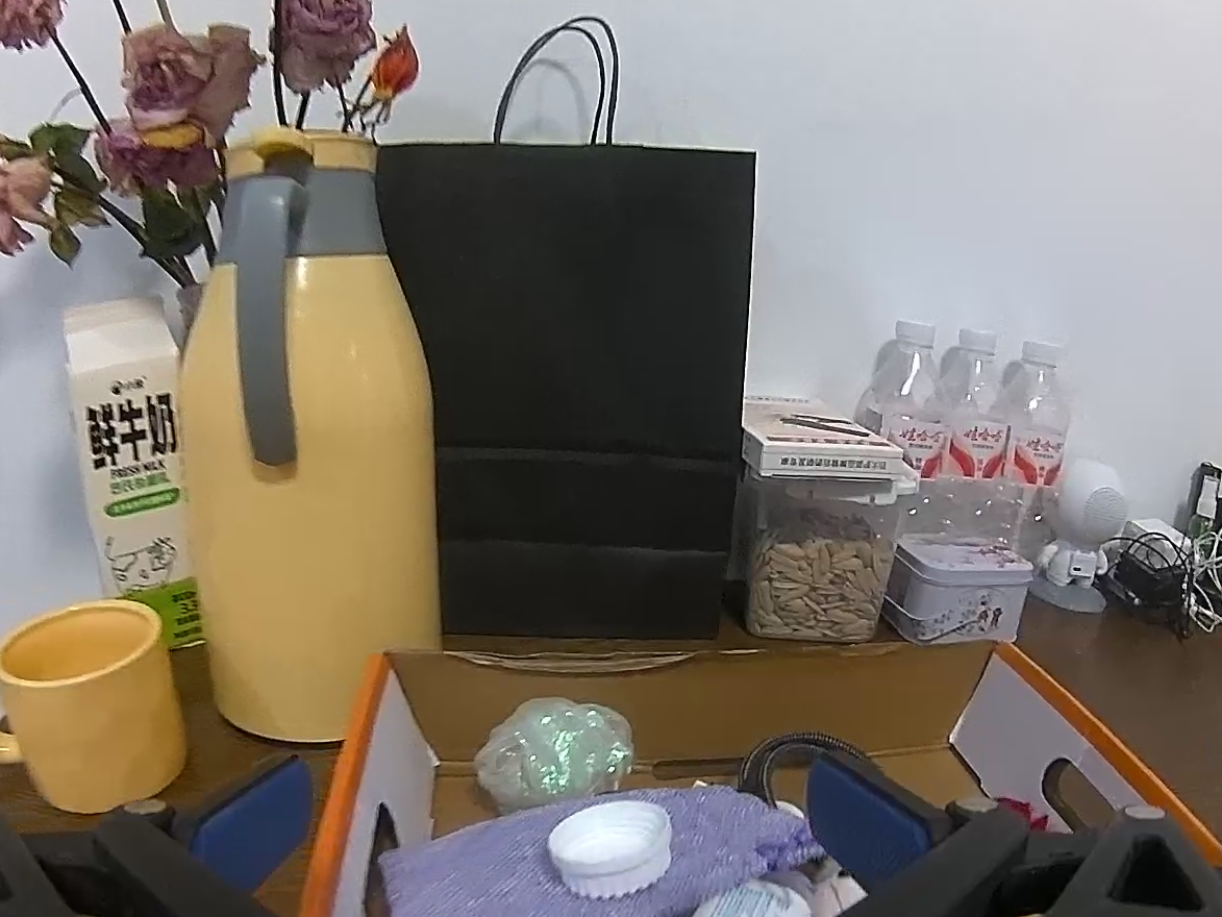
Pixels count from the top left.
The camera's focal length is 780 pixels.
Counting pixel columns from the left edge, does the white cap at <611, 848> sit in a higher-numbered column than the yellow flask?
yes
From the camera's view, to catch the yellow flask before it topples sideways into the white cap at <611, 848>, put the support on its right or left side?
right
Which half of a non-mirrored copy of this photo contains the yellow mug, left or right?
left
